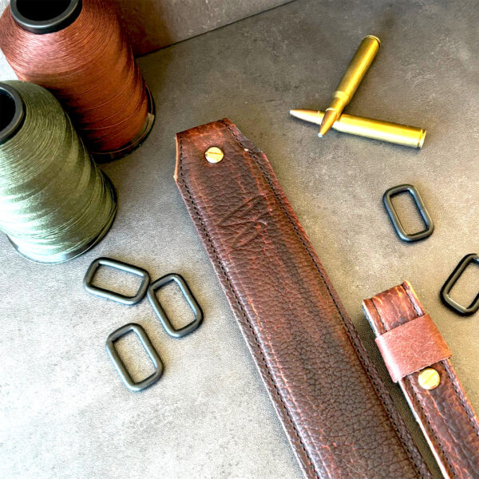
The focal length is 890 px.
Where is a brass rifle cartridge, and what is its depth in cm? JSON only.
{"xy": [368, 127], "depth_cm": 50.2}
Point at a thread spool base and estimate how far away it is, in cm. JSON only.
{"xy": [82, 249], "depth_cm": 48.7}
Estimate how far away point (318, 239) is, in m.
0.49
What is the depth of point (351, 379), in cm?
44.3
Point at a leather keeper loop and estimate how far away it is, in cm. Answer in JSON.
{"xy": [412, 347], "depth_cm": 43.9}
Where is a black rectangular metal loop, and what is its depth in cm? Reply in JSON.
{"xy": [121, 364], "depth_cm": 46.3}
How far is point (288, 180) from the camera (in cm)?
50.3
